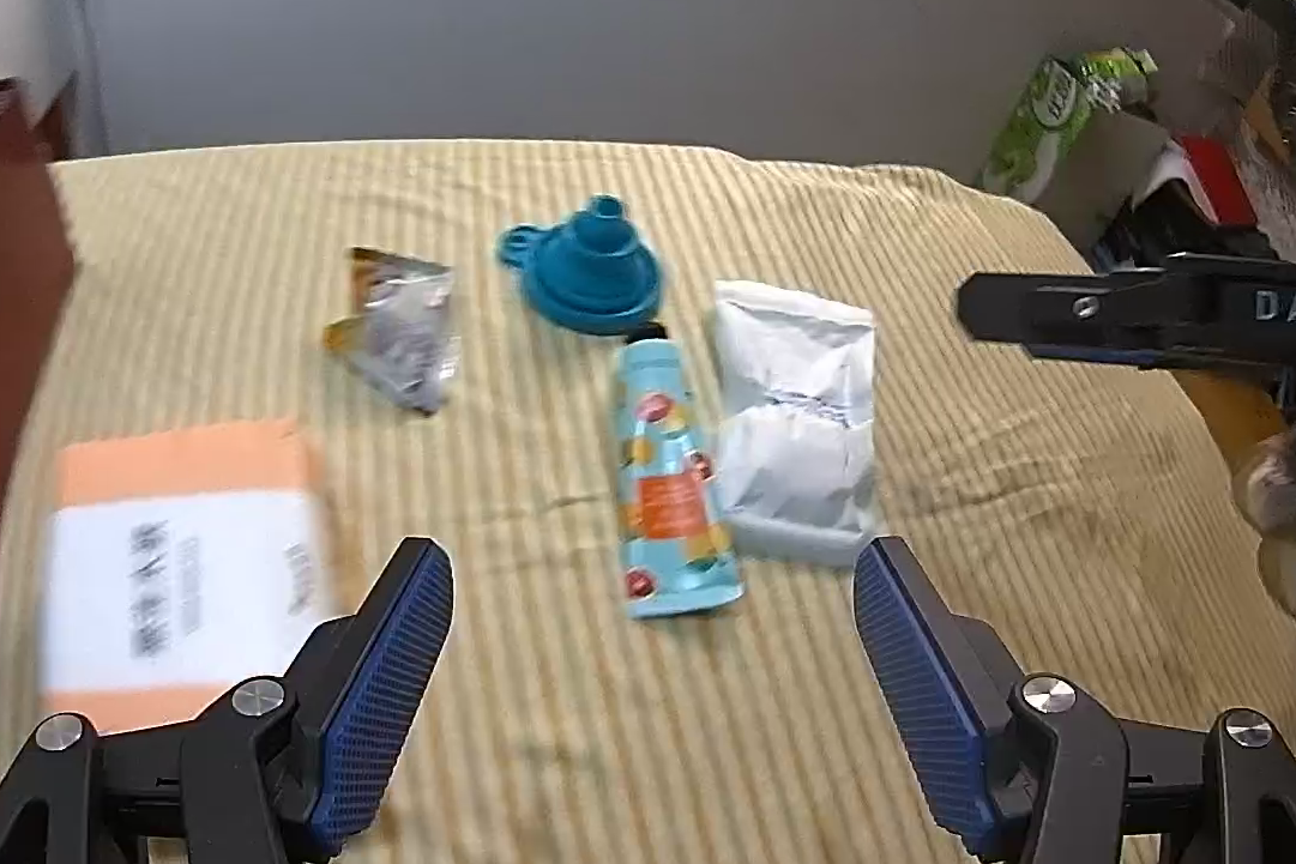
> If this photo were flipped left to right, which half would the orange-and-white tissue pack at (x=185, y=579) appear in, right or left?
a. right
b. left
a. right
> Would a person facing the camera see the orange-and-white tissue pack at (x=185, y=579) to the right of the white soft packet at (x=797, y=357)?
a. no
b. yes
b. yes
> With a dark bar growing down from the image's top, would the white soft packet at (x=797, y=357) stay uncovered longer than the orange-and-white tissue pack at (x=185, y=579)?
a. yes
b. no
b. no
